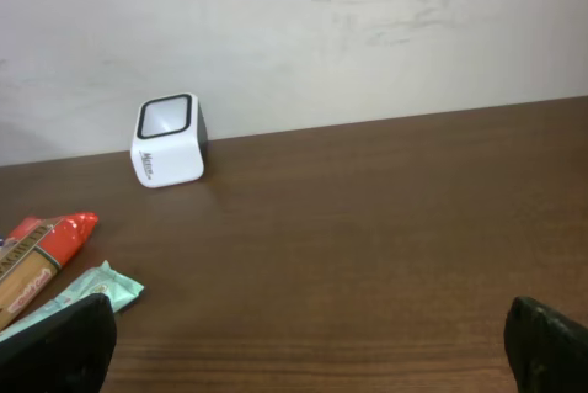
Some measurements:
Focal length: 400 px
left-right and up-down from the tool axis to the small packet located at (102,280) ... 173 millimetres to the left / 151 millimetres down
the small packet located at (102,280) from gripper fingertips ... 299 millimetres
